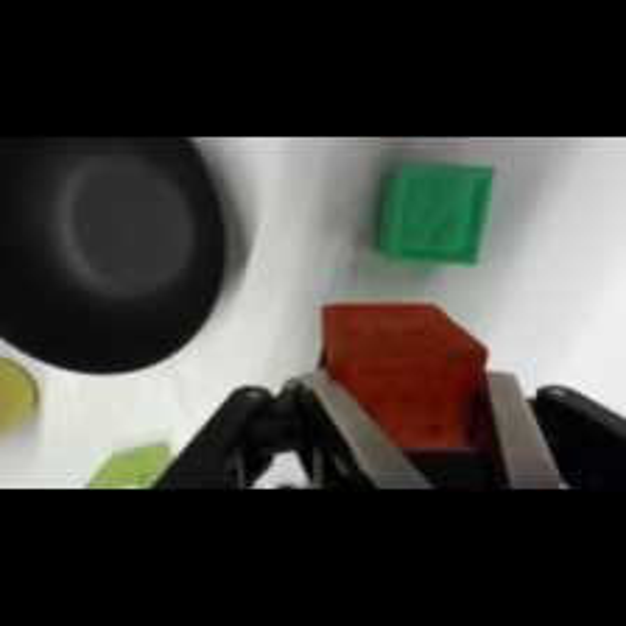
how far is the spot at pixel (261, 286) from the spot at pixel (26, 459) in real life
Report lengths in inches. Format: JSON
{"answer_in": 11}
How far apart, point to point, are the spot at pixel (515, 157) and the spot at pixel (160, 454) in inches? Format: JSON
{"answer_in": 14}
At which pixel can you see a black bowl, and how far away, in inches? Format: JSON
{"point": [113, 252], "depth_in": 10}
